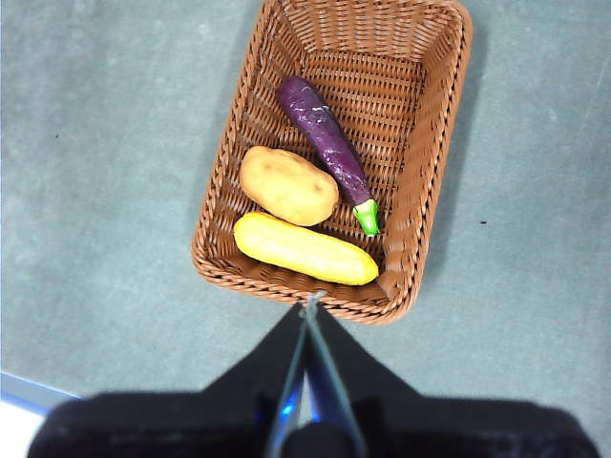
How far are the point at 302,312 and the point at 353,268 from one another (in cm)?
24.7

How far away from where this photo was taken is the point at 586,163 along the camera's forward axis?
39.7 centimetres

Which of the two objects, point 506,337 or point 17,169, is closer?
point 506,337

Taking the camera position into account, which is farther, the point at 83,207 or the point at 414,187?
the point at 83,207

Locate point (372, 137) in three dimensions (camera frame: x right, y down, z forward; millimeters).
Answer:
(59, -88, 422)

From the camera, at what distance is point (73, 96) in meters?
0.486

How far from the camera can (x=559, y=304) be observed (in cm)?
37.9

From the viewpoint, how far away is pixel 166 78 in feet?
1.554

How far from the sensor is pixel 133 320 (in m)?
0.428

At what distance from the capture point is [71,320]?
436 millimetres

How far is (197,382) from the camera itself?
1.340ft

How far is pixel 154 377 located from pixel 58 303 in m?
0.128

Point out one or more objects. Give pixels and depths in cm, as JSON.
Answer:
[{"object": "dark-purple eggplant", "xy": [324, 134], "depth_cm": 38.1}, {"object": "yellow corn cob", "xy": [305, 248], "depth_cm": 36.5}, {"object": "brown wicker basket", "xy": [425, 182], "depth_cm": 35.3}, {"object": "brown potato", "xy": [288, 186], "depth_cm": 35.8}]

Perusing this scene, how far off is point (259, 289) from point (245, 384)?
27.1cm

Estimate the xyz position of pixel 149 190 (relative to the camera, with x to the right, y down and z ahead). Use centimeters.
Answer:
(-17.1, -3.9, 45.1)

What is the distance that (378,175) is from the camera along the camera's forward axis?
41.1 cm

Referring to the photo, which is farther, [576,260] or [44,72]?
[44,72]

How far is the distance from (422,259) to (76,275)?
346 mm
